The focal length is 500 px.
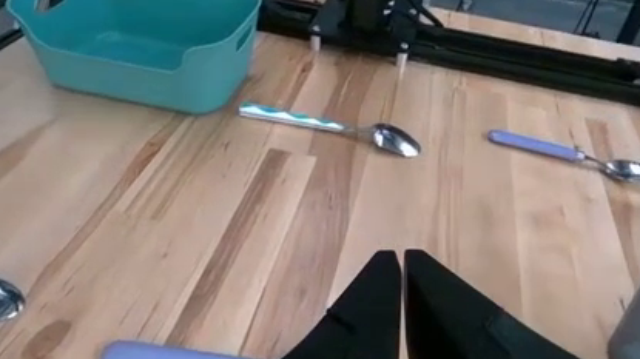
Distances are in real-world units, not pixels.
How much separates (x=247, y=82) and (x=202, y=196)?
181mm

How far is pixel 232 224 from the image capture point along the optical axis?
0.388 metres

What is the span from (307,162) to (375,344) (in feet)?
1.270

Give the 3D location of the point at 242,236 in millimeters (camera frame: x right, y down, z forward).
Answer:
(-57, 43, 379)

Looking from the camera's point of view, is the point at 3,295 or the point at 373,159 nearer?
the point at 3,295

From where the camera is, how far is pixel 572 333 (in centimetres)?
33.1

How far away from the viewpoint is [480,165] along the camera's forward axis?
46.6cm

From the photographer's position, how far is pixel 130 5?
583 mm

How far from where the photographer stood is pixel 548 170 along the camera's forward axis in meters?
0.467

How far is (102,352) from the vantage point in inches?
11.89

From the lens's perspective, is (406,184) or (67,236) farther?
(406,184)

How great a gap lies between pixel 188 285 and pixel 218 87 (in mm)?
206

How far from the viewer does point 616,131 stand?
528 mm

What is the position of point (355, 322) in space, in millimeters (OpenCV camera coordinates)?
(5, 20, 70)

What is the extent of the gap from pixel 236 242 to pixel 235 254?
0.012 meters

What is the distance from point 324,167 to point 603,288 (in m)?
0.245

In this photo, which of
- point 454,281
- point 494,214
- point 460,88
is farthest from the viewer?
point 460,88

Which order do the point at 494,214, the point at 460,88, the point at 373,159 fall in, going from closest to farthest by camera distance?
1. the point at 494,214
2. the point at 373,159
3. the point at 460,88

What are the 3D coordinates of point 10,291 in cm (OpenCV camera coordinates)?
(-19.4, 7.1, 32.5)

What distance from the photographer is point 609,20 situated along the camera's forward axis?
296.2 cm

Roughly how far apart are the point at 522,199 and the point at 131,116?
0.366m

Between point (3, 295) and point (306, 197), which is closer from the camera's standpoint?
point (3, 295)

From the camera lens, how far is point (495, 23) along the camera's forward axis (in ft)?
2.333
